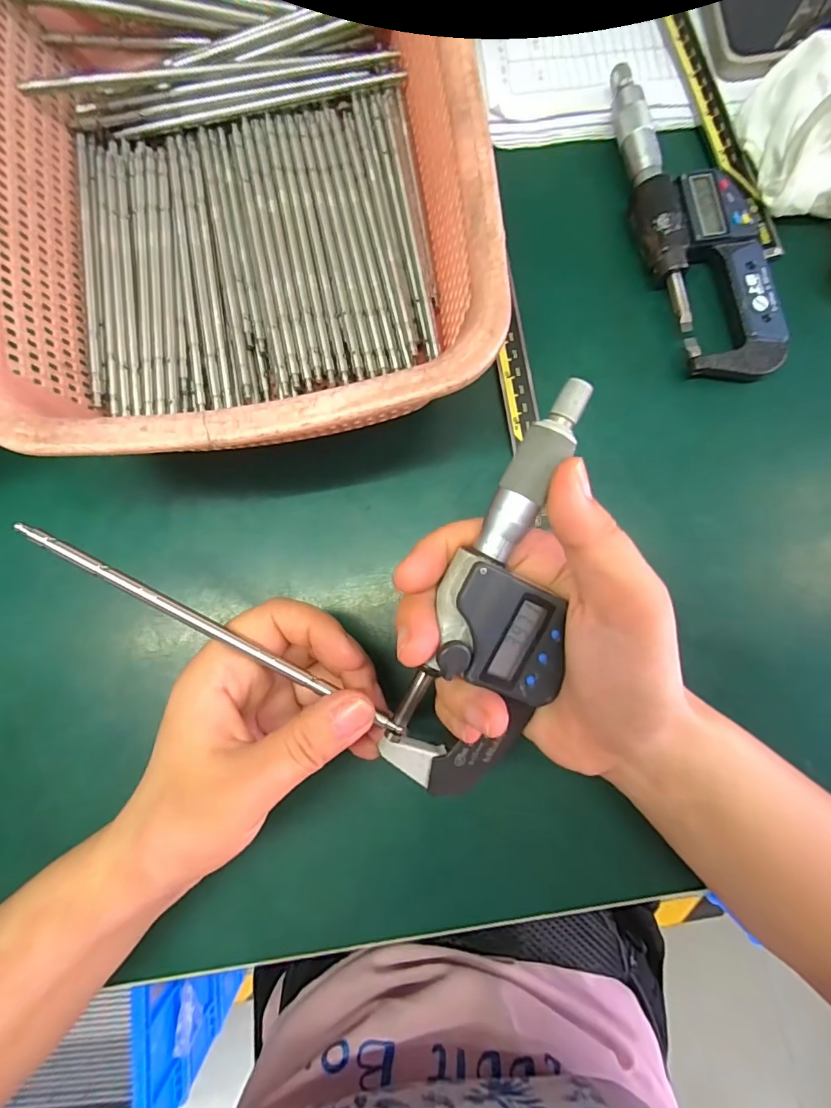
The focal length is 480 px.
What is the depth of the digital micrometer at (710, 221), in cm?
25.3
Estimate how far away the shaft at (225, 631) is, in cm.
18.2
